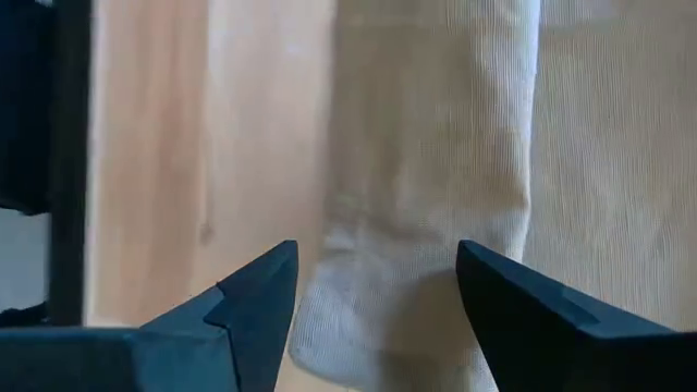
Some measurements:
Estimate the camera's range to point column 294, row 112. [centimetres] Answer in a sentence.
The camera sees point column 294, row 112 at a depth of 13 cm.
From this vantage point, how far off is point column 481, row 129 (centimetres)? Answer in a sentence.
From the lens, point column 481, row 129 is about 11 cm away.
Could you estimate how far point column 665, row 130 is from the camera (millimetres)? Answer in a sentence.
From where the picture was taken, point column 665, row 130 is about 112 mm away.
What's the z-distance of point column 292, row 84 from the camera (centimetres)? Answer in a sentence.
The z-distance from the camera to point column 292, row 84 is 13 cm.
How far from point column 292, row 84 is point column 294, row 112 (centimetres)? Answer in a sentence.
Measured point to point, point column 294, row 112 and point column 292, row 84 are 1 cm apart.
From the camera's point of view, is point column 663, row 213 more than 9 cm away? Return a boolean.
True
